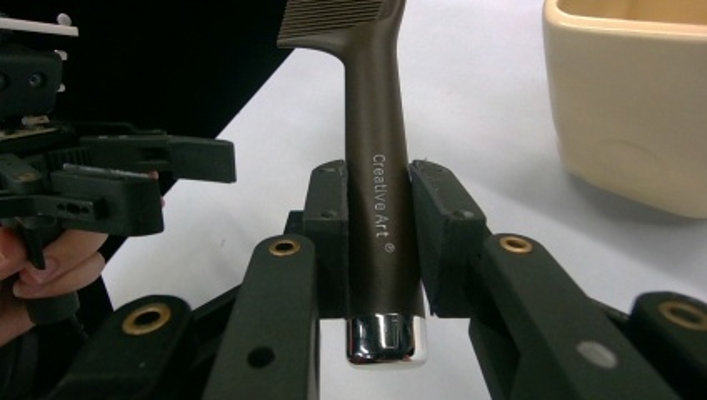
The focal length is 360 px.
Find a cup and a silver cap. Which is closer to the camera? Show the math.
Cup: at (624, 45), depth ≈ 11.7 cm
Silver cap: at (386, 339), depth ≈ 7.8 cm
Compare the depths: 7.8 < 11.7
Answer: silver cap
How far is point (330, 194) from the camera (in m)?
0.080
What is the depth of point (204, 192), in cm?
39.7
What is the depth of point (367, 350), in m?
0.078
